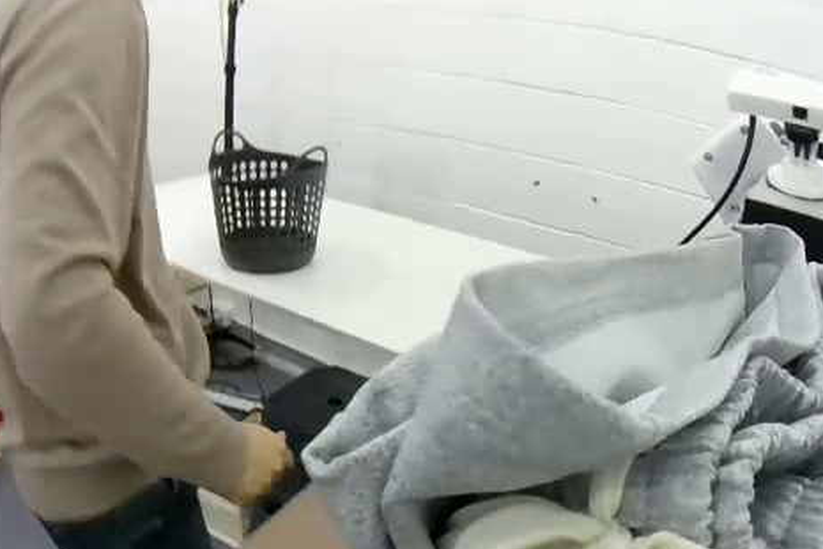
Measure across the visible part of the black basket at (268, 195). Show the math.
True size ≈ 21.2 cm
Edges: (215, 198), (318, 212)
Apparent size = sqrt((318 - 215)^2 + (212 - 198)^2) = 104 px
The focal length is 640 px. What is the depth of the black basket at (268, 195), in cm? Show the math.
Distance = focal length * true size / apparent size = 640 * 21.2 / 104 = 130.5 cm
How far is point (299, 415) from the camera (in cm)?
129.3
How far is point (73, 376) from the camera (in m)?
0.462
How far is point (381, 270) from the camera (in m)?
1.255
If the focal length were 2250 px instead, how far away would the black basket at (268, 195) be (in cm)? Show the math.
Distance = focal length * true size / apparent size = 2250 * 21.2 / 104 = 458.7 cm
